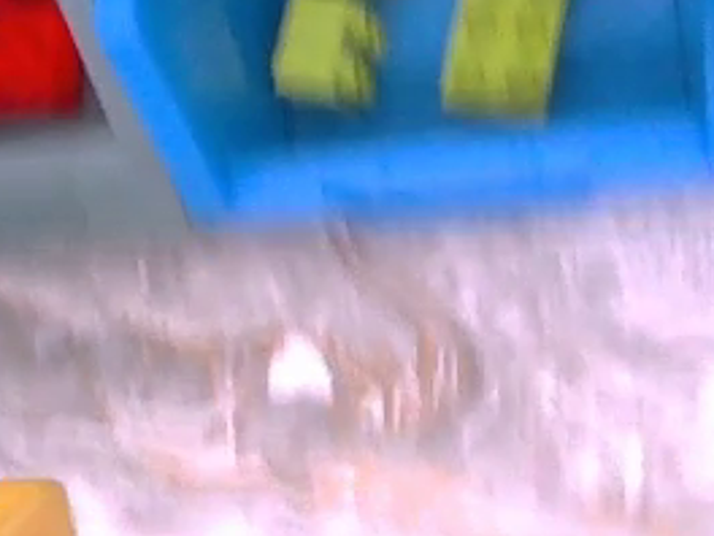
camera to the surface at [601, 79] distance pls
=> 320 mm.
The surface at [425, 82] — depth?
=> 337 mm.
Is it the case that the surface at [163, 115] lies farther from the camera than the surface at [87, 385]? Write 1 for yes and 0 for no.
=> 0
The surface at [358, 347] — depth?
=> 336 mm.
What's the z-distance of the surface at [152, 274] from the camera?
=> 359 mm.
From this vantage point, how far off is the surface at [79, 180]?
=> 303 mm.
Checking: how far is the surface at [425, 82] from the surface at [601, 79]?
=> 56 mm.
